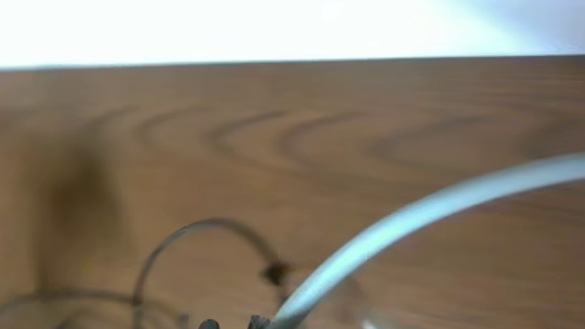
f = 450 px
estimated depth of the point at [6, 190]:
64 cm.
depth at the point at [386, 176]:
48 cm.
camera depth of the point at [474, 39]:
47 cm.
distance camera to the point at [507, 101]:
47 cm.
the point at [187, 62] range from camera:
61 cm.
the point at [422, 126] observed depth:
49 cm.
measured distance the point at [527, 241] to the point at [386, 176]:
14 cm.
